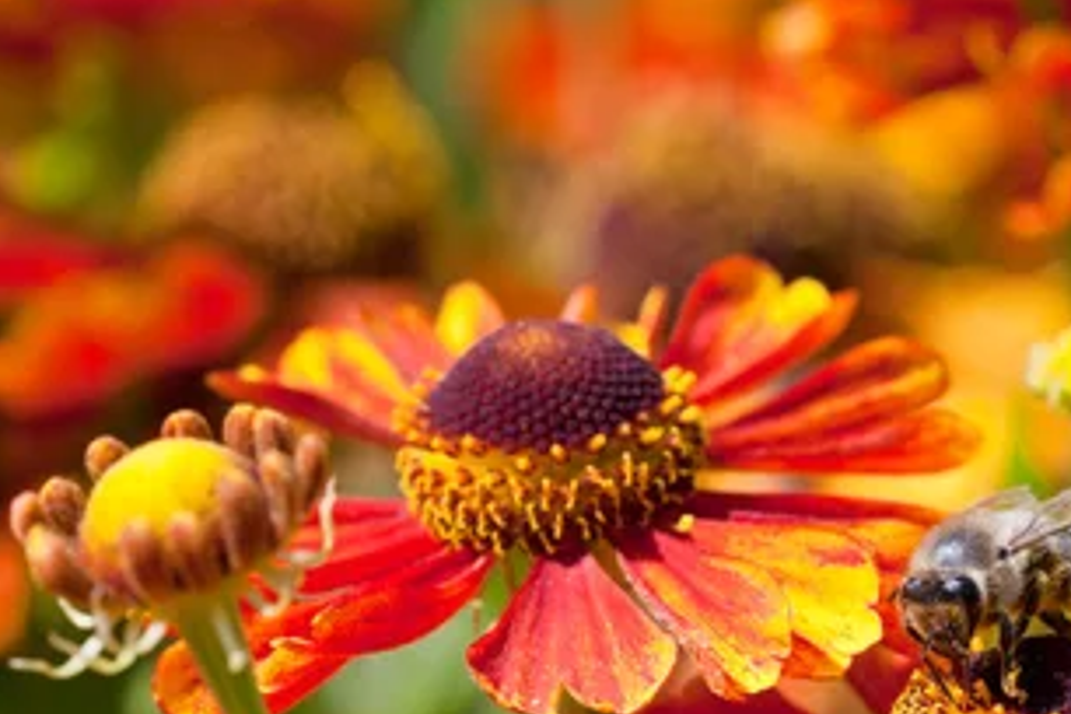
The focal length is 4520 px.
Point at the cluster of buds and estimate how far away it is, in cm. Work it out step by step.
Pixel: (169, 526)
Edges: (50, 593), (323, 442)
Size in the image = sqrt((323 - 50)^2 + (593 - 442)^2) = 312 px
Real size: about 1.4 cm
Depth = focal length * real size / size in the image = 4520 * 1.4 / 312 = 20.3 cm
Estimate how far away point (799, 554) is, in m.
0.225
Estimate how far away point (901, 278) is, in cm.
39.5
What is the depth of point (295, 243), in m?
0.365
